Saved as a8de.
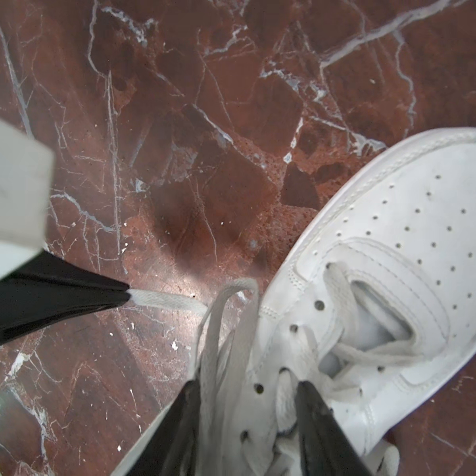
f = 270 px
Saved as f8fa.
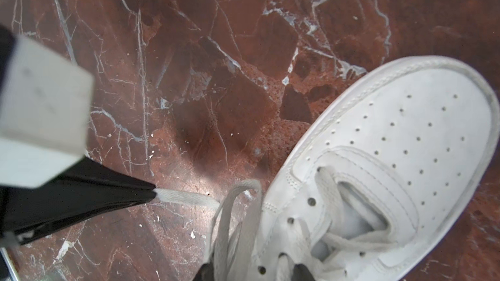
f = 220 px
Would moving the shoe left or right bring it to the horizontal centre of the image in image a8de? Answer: left
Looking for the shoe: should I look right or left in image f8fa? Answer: right
